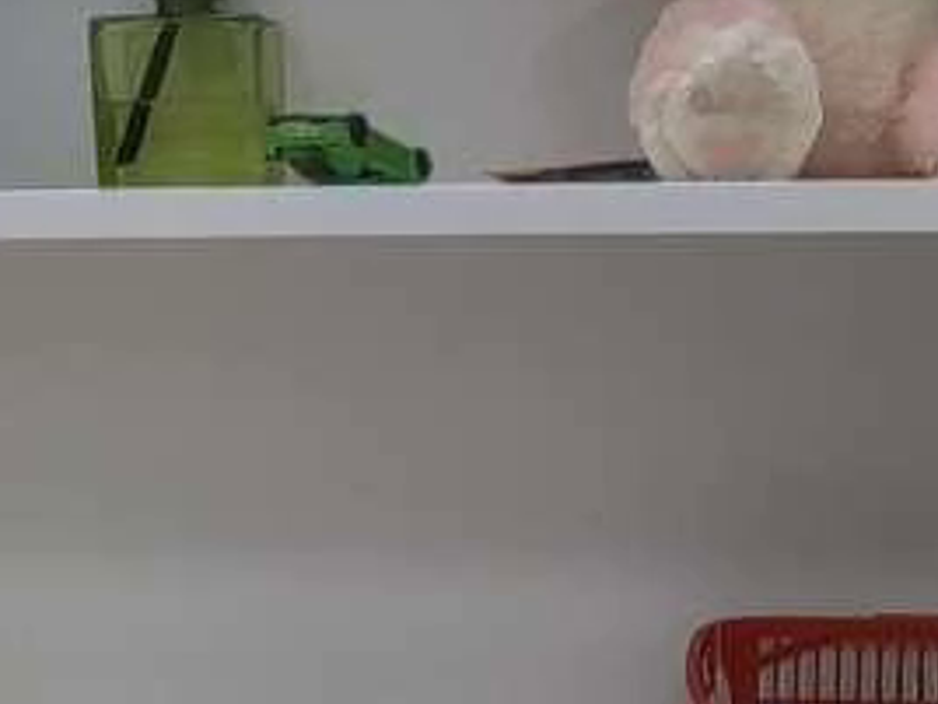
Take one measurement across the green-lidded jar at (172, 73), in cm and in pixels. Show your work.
Physical size ≈ 9.7 cm
Edge pixels: (92, 73), (281, 73)
Size in pixels = 281 - 92 = 189 px
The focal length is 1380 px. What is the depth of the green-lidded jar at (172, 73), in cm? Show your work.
Distance from the camera = focal length × physical size / size in pixels = 1380 × 9.7 / 189 = 70.8 cm
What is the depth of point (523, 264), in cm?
72.7
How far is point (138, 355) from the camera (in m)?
0.77
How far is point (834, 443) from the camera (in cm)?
73.5
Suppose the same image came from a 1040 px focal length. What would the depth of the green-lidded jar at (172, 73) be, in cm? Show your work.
Distance from the camera = focal length × physical size / size in pixels = 1040 × 9.7 / 189 = 53.4 cm
